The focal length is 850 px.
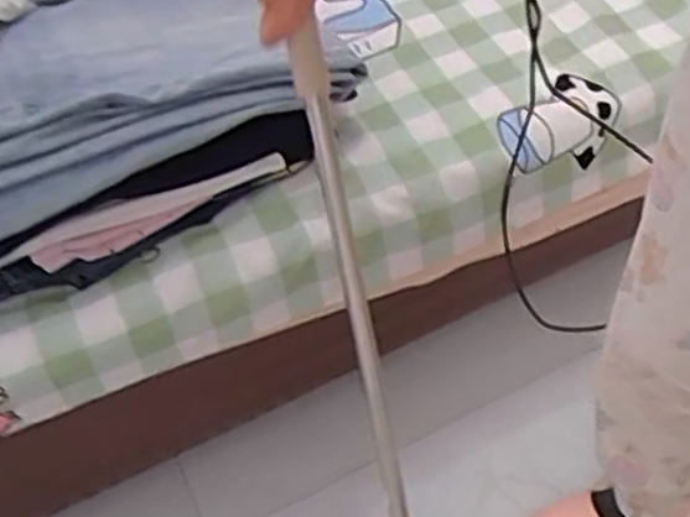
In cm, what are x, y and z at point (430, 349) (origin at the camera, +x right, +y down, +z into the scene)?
(12.5, 13.2, 121.7)

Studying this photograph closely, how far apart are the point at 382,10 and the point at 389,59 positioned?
0.133 meters

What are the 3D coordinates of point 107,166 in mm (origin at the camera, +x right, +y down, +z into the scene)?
(-207, -80, 773)

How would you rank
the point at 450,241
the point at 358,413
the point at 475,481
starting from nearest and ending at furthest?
the point at 450,241, the point at 358,413, the point at 475,481

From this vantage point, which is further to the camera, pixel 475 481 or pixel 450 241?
pixel 475 481

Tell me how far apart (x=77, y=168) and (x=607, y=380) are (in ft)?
1.735

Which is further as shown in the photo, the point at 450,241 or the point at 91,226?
the point at 450,241

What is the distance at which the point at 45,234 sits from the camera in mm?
795

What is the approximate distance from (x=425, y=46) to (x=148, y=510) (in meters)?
0.675

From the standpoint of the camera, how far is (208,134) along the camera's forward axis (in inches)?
32.17

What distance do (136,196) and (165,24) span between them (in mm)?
223

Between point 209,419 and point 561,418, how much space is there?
78.1cm

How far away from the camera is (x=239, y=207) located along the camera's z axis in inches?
35.59

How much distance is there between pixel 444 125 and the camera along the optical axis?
944 millimetres

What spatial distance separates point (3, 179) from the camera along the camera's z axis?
749mm

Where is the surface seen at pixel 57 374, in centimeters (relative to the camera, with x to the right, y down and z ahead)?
(-26.9, 11.1, 82.1)

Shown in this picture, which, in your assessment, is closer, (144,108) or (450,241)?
(144,108)

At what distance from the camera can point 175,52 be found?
88.8 cm

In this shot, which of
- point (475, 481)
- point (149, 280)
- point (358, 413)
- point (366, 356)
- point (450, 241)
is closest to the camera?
point (366, 356)

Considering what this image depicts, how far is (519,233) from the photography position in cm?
97.4

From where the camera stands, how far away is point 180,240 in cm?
88.3

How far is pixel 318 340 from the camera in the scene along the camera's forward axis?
1.007 meters

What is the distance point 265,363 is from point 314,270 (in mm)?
171
